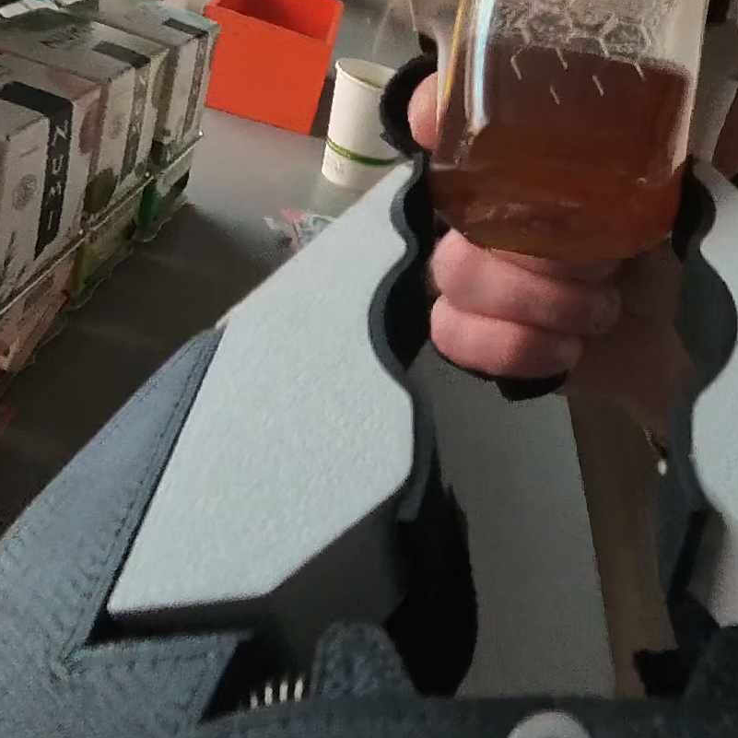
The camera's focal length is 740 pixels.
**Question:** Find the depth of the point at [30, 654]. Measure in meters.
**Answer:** About 0.072 meters.

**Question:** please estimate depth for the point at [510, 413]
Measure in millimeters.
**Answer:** About 509 millimeters.

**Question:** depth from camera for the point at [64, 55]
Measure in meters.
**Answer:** About 0.406 meters.

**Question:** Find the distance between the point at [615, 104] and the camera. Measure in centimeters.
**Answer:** About 10.2 centimeters.

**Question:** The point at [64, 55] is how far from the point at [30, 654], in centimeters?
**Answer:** About 40.1 centimeters.

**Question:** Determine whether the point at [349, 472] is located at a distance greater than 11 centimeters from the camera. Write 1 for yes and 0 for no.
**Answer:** 0

